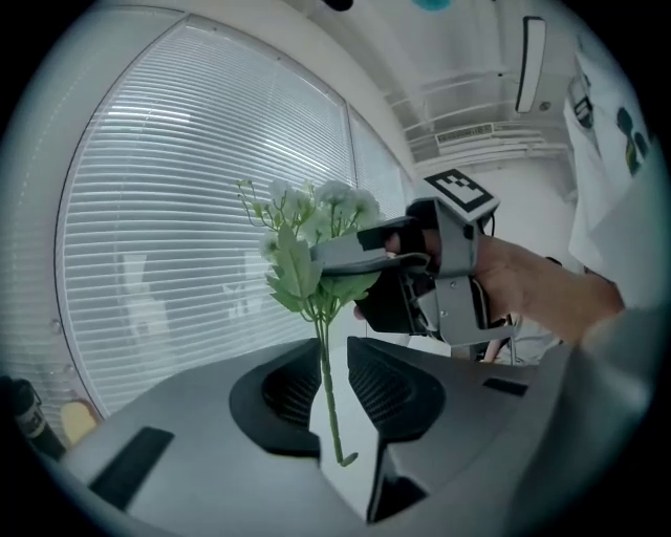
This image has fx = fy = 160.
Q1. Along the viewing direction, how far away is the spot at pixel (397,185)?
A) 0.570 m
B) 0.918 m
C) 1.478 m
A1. C

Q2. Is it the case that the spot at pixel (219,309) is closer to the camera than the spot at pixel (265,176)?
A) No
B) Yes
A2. B

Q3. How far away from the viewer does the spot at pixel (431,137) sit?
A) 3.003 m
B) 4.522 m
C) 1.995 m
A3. C

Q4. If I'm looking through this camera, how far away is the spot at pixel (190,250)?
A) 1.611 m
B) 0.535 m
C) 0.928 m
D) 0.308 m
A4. D

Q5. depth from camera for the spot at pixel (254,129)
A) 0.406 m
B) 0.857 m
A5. A

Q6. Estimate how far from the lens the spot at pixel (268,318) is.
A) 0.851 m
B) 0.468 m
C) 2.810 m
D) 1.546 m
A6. B

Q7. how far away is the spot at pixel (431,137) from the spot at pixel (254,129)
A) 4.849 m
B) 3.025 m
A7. B

